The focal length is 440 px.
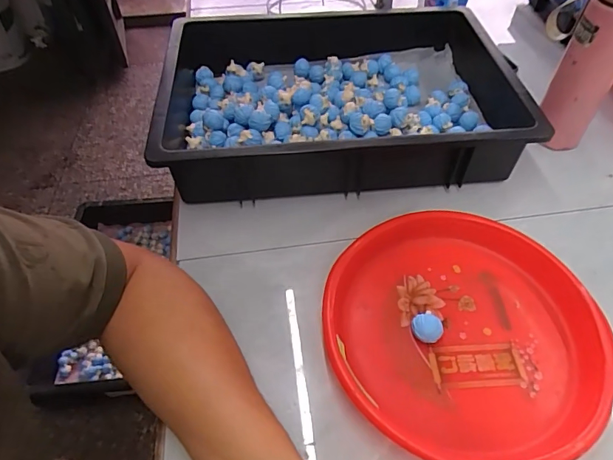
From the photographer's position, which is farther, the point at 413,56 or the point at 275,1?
the point at 275,1

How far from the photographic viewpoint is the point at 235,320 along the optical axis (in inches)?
17.73

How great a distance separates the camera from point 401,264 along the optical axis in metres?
0.472

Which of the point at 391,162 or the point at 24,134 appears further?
the point at 24,134

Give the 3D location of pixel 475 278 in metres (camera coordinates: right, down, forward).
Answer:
(0.181, 0.052, 0.467)

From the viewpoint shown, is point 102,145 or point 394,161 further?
point 102,145

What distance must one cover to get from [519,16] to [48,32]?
1994 mm

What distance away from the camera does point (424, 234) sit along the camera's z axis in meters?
0.487

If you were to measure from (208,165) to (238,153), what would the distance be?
35mm

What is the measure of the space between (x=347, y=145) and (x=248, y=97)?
0.201 m

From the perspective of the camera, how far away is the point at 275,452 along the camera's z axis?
310 mm

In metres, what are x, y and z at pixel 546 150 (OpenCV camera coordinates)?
(0.334, -0.110, 0.596)

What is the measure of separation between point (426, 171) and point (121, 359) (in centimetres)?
37.5

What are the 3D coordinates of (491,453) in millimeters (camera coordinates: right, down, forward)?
(151, 181, 362)

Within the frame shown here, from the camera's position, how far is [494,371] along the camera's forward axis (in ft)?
1.329

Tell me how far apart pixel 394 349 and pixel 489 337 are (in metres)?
0.096

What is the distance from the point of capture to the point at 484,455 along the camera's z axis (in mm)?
362

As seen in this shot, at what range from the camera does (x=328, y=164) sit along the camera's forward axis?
0.488 m

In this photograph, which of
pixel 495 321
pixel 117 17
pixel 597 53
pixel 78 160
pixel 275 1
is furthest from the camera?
pixel 117 17

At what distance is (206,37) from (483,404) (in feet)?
1.956

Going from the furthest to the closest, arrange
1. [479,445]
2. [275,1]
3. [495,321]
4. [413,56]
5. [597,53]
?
1. [275,1]
2. [413,56]
3. [597,53]
4. [495,321]
5. [479,445]

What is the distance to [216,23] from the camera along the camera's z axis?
0.633m

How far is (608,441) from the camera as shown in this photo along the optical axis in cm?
36.0
